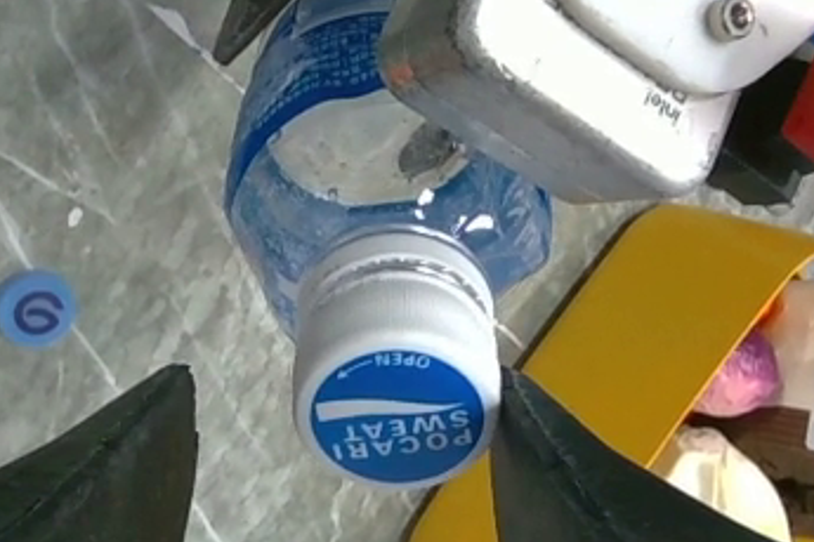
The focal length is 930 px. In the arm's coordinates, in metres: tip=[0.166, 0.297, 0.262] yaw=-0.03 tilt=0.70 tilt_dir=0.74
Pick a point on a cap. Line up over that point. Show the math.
Cap: pixel (397, 364)
Spot straight below the gripper: (338, 390)
Error right in the picture ≈ -0.002 m
Error up in the picture ≈ 0.016 m
Picture right, in the arm's axes = (cos(yaw), sin(yaw)) = (cos(-0.03), sin(-0.03)) = (1.000, -0.030)
Picture up, in the arm's axes = (-sin(yaw), cos(yaw)) = (0.030, 1.000)
Move = error right × picture right + error up × picture up = -0.002 × (1.000, -0.030) + 0.016 × (0.030, 1.000) = (-0.002, 0.016) m
New position = tip + move = (0.166, 0.297) + (-0.002, 0.016) = (0.164, 0.313) m
Length of the move = √((-0.002)² + 0.016²) = 0.016 m
Already lined up (within 0.02 m)? 0.016 < 0.02, so yes
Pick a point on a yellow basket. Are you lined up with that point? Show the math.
Yellow basket: pixel (628, 357)
Spot straight below the gripper: (338, 390)
Error right in the picture ≈ 0.266 m
Error up in the picture ≈ -0.153 m (as if seen from straight overhead; perspective puts the point's pixel above the landing spot)
Picture right, in the arm's axes = (cos(yaw), sin(yaw)) = (cos(-0.03), sin(-0.03)) = (1.000, -0.030)
Picture up, in the arm's axes = (-sin(yaw), cos(yaw)) = (0.030, 1.000)
Move = error right × picture right + error up × picture up = 0.266 × (1.000, -0.030) + (-0.153) × (0.030, 1.000) = (0.261, -0.161) m
New position = tip + move = (0.166, 0.297) + (0.261, -0.161) = (0.427, 0.136) m
Length of the move = √(0.261² + (-0.161)²) = 0.307 m
Lined up (within 0.02 m)? 0.307 ≥ 0.02, so no
